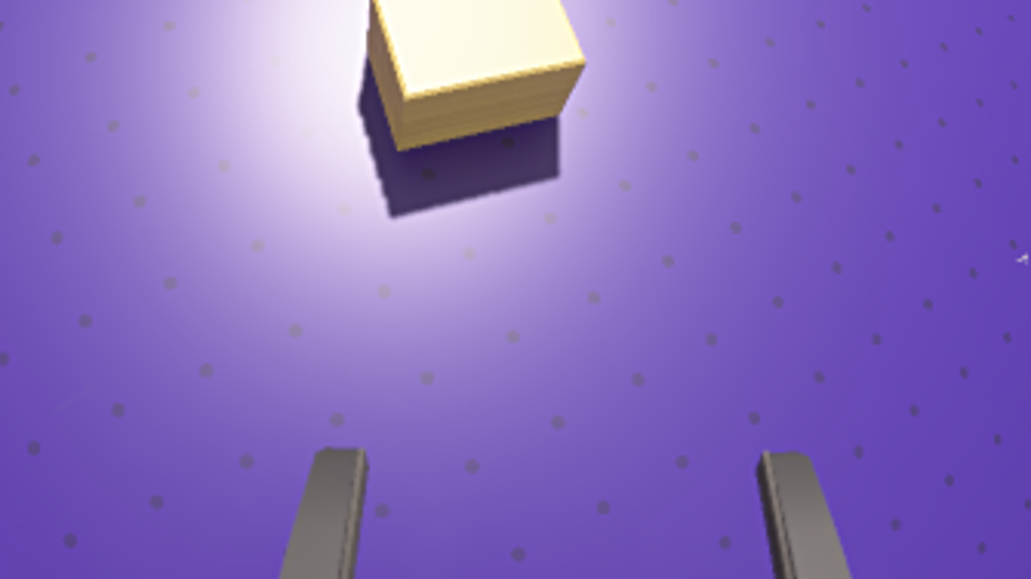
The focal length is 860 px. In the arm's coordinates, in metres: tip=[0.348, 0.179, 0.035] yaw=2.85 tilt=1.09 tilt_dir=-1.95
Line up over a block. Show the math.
Block: at (472, 50)
Going straight down, the gripper lands at: (494, 488)
Offset right in the image: about -0.013 m
Offset up in the image: about 0.095 m
Image right, in the arm's axes = (cos(yaw), sin(yaw)) = (cos(2.85), sin(2.85)) = (-0.958, 0.287)
Image up, in the arm's axes = (-sin(yaw), cos(yaw)) = (-0.287, -0.958)
Move = offset right * image right + offset up * image up = -0.013 * (-0.958, 0.287) + 0.095 * (-0.287, -0.958) = (-0.015, -0.095) m
Target = tip + move = (0.348, 0.179) + (-0.015, -0.095) = (0.333, 0.084) m
Length of the move = sqrt((-0.015)^2 + (-0.095)^2) = 0.096 m
Lined up already (within 0.02 m)? 0.096 >= 0.02, so no
